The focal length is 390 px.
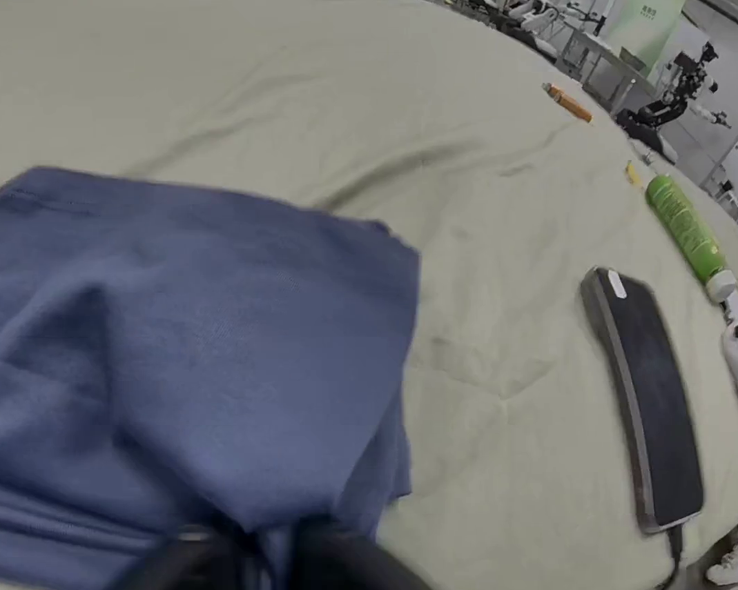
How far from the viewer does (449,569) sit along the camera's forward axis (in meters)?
0.116

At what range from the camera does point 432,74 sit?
1.341 ft

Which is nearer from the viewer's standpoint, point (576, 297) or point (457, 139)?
point (576, 297)

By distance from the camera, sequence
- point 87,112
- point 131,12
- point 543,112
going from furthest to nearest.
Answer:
1. point 543,112
2. point 131,12
3. point 87,112

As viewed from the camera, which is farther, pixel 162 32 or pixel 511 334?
pixel 162 32

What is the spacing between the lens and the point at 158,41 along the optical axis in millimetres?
295

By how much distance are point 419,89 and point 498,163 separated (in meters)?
0.121

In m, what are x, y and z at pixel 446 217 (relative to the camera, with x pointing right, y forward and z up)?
(0.046, 0.230, 0.045)

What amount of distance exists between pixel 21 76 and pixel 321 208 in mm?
308

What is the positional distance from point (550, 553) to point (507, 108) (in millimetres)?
439

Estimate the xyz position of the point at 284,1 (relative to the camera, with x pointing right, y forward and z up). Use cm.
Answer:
(-9.9, 49.0, 45.4)

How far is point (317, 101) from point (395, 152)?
7.6cm

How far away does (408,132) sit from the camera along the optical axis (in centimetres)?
28.4

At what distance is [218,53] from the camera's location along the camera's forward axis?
297mm

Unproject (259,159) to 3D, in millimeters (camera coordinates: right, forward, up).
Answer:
(-60, 211, 79)

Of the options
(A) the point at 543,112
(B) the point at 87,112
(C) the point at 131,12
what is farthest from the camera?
(A) the point at 543,112

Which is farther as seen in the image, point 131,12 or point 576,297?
point 131,12

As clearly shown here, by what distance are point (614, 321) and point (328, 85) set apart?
273 millimetres

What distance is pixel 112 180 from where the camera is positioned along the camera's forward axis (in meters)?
0.163

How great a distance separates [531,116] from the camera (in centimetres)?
43.5

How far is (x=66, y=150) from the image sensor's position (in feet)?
0.569

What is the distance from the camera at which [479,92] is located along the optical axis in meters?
0.422

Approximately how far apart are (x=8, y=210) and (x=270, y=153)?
14.7 cm
